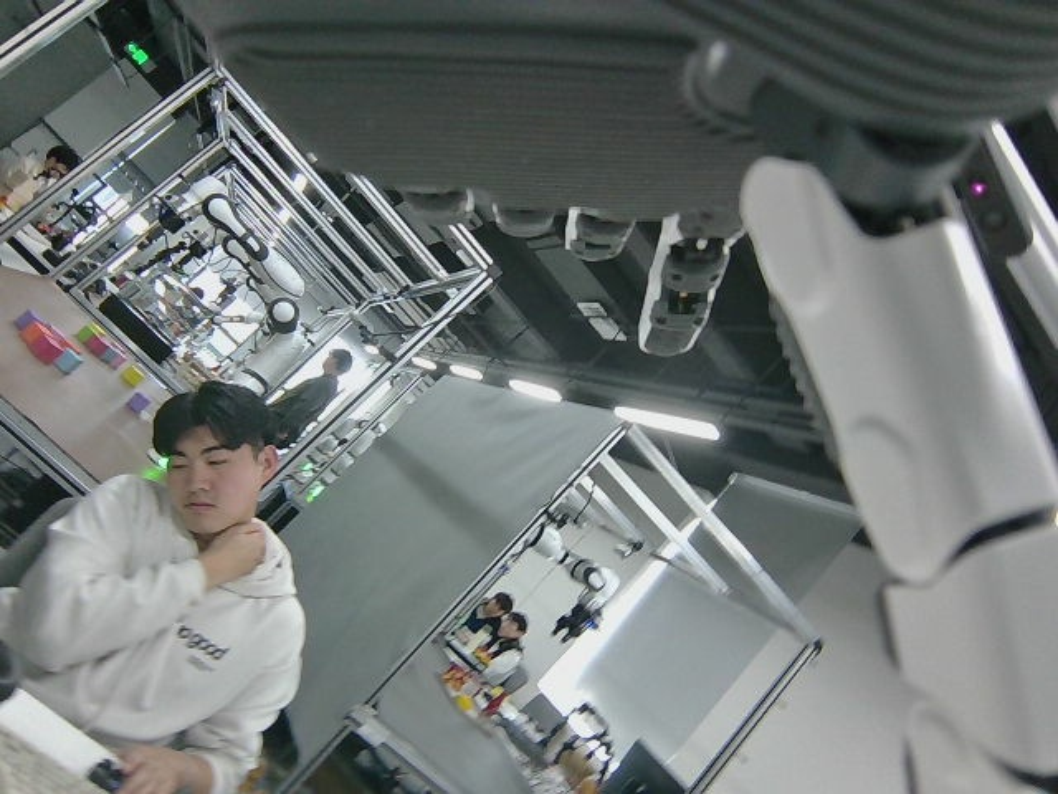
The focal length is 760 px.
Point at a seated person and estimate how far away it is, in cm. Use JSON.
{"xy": [157, 614], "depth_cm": 128.8}
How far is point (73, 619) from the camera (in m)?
1.220
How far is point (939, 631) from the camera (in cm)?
7.9
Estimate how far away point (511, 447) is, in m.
2.872
